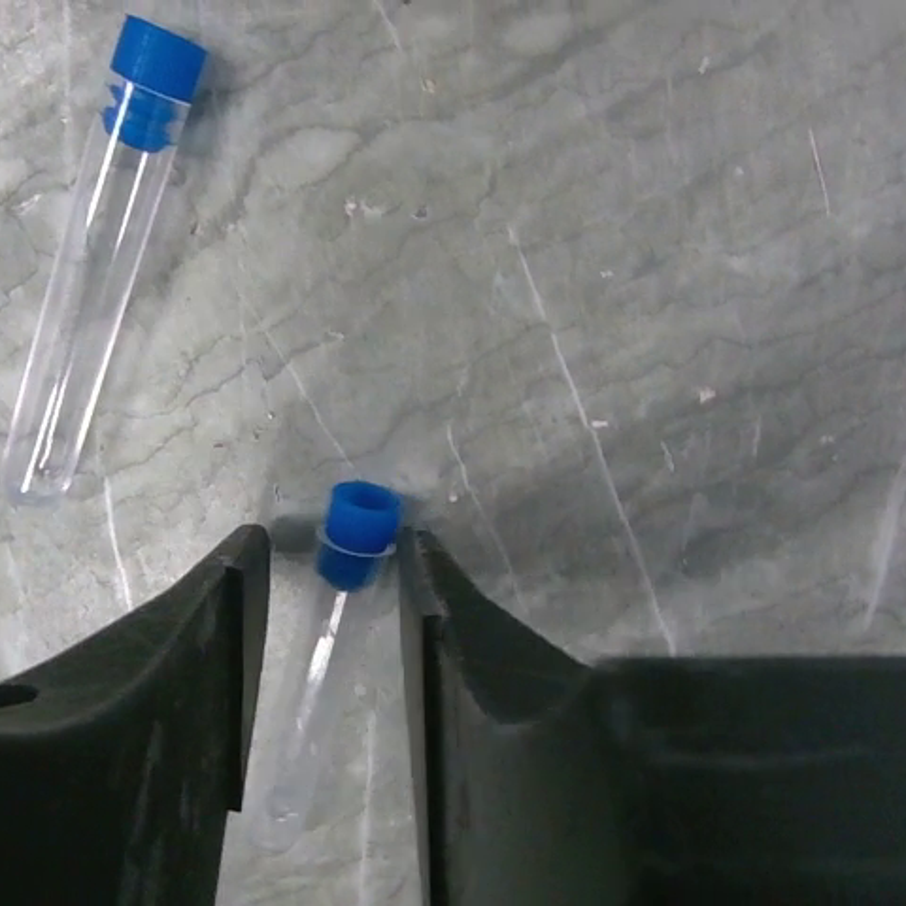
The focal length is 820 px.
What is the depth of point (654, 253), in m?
0.13
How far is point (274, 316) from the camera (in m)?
0.14
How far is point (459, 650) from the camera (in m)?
0.09
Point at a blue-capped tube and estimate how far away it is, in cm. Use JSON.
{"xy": [125, 165], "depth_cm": 13.4}
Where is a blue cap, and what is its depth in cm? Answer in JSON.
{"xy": [365, 504], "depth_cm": 14.7}
